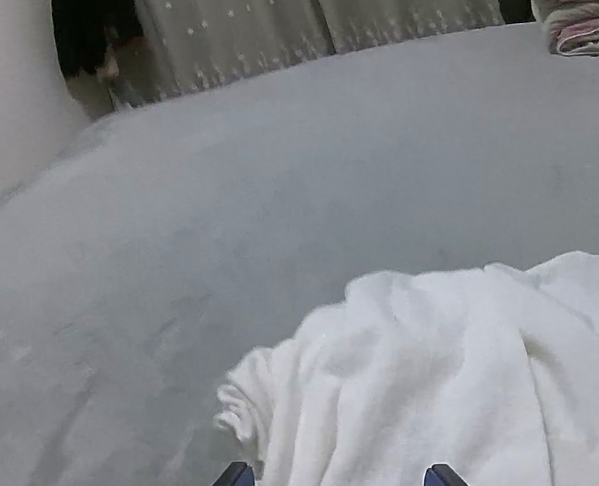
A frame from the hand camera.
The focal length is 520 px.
Input: Quick one: the spot at pixel (11, 134) or the spot at pixel (492, 150), which is farther out from the camera? Answer in a sentence.
Output: I'd go with the spot at pixel (11, 134).
Input: How far does the spot at pixel (208, 328) lie from the point of view of this shot? (Unit: meters) Tell me briefly.
Output: 0.344 meters or so.
Input: How much distance separates the camera from the spot at pixel (304, 41)? (Unit: meters) Tell me briefly.
Output: 2.458 meters, roughly.
Input: Does the spot at pixel (392, 276) appear closer to the camera than the spot at pixel (38, 341) in this picture?
Output: yes
Input: What distance separates the spot at pixel (222, 115) from the camera? (Unit: meters) Tell me briefly.
Output: Somewhere near 1.062 meters.
Input: dist the spot at pixel (38, 341) to the spot at pixel (222, 115)? (Unit: meters) Answer in a sentence.
Output: They're about 0.733 meters apart.
Input: From the spot at pixel (208, 328), how far is the spot at pixel (11, 134)? (Unit: meters) Tell me briefly.
Output: ~2.259 meters
